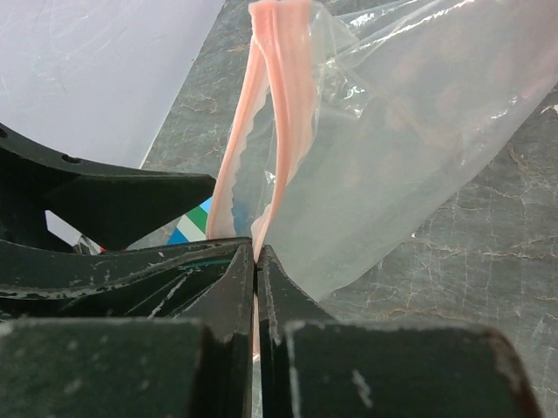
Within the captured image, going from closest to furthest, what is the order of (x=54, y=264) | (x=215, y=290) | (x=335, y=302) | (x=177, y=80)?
(x=215, y=290), (x=54, y=264), (x=335, y=302), (x=177, y=80)

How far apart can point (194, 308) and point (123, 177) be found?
0.427 feet

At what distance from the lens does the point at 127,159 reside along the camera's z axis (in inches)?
26.59

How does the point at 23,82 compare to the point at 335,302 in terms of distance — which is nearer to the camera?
the point at 335,302

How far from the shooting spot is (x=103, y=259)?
5.63 inches

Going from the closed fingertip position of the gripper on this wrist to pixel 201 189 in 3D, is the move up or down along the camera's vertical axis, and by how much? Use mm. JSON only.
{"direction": "up", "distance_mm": 29}

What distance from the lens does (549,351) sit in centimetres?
22.7

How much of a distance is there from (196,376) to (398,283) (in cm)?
28.3

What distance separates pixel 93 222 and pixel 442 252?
23.6 centimetres

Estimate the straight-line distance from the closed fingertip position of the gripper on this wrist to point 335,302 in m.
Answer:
0.190

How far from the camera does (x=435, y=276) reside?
0.915 feet

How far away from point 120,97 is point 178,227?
12.84 inches

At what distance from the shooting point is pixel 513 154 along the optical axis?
0.898 ft

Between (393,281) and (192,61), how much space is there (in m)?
0.510

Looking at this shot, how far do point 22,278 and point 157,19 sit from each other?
63.4 cm

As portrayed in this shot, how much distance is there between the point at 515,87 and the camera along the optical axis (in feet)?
0.943

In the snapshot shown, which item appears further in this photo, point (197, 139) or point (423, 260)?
point (197, 139)

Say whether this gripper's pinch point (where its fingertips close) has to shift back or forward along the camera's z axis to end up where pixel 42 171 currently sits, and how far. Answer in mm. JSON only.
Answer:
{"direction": "forward", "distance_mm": 21}

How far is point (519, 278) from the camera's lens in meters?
0.248

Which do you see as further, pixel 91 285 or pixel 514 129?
pixel 514 129

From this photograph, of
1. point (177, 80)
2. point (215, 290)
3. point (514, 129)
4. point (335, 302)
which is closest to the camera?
point (215, 290)

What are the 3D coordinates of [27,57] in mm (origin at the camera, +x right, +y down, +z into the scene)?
(-366, -221, 526)

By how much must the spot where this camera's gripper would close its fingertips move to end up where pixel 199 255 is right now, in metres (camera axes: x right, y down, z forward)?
(-0.024, 0.002, 0.006)

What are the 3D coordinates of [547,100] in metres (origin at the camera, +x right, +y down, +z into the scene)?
(0.188, -0.076, 0.272)

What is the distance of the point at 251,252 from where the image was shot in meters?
0.135

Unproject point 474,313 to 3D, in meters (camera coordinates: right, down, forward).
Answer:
(0.130, 0.070, 0.256)

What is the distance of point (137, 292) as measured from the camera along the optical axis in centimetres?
14.2
